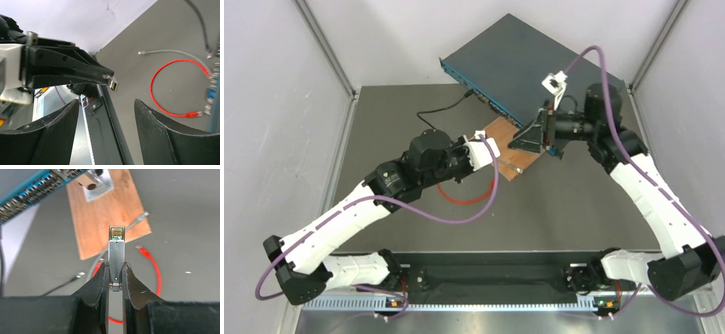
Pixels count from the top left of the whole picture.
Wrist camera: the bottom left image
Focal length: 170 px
How wide is the slim silver module @ (117, 245) from the gripper's point of view? [cm] Digits only.
1.3
What is the real-world size of the slim silver module @ (117, 245) at its longest? [cm] Digits only.
5.4
Tell which is farther away: the wooden board @ (104, 214) or the slim silver module @ (117, 245).
wooden board
how far the small metal bracket @ (98, 182) from the wooden board @ (104, 214)
[cm] Digits only.
10.6
